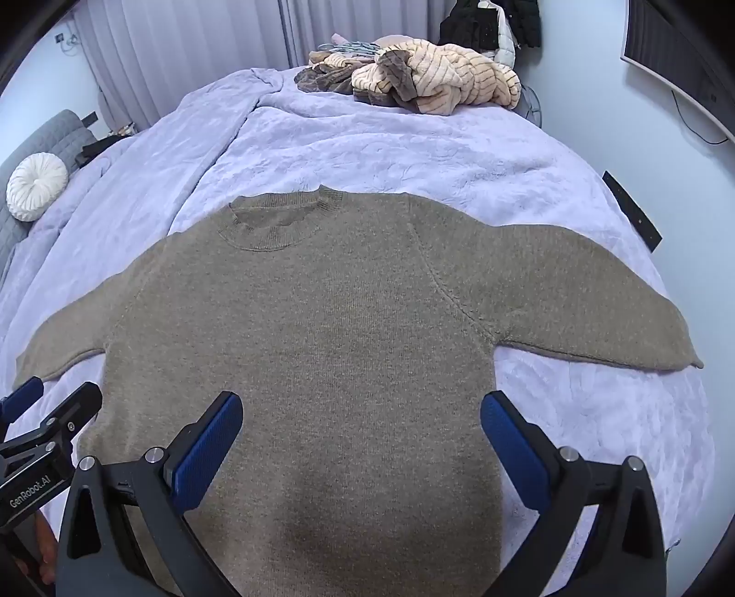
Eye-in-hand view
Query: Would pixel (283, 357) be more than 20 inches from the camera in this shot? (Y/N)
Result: N
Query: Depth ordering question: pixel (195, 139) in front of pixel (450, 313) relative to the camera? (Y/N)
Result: N
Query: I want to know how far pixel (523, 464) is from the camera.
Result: Looks like 2.7 inches.
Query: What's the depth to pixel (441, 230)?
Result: Somewhere near 11.1 inches.
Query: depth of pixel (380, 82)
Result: About 18.1 inches.
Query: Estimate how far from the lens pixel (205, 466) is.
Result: It's 2.9 inches away.
